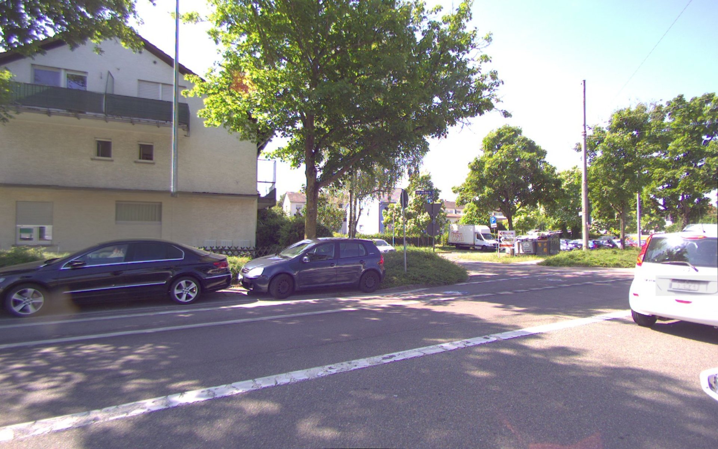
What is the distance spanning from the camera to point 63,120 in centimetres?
1536

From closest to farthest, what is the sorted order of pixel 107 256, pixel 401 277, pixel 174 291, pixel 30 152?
1. pixel 174 291
2. pixel 107 256
3. pixel 401 277
4. pixel 30 152

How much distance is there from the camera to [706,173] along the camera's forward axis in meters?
26.5

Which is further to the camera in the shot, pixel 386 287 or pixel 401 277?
pixel 401 277

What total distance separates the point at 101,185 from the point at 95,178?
0.35 metres

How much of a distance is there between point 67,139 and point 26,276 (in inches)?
448

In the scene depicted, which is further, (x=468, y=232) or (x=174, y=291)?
(x=468, y=232)

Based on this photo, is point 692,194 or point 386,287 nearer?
point 386,287

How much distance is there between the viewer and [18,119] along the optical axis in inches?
588

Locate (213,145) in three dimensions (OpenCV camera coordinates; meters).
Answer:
(-7.12, -3.76, 17.71)

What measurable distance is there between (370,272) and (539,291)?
452cm

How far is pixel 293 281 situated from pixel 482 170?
2083cm

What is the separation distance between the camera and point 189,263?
8411 mm

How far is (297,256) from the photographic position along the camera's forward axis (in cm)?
958

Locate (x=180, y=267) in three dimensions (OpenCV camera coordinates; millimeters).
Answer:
(-4044, 859, 8223)

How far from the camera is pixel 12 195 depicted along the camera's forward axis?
14831 millimetres

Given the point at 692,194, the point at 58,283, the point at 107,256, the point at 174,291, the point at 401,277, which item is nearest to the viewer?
the point at 58,283

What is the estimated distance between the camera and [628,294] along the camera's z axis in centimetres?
582

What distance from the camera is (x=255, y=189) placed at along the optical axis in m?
19.1

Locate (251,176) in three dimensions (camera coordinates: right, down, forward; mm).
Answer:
(-5492, -2425, 18349)

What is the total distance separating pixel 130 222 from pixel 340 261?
1164 cm

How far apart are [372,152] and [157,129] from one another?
34.3 feet

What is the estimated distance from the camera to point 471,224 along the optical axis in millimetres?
45673
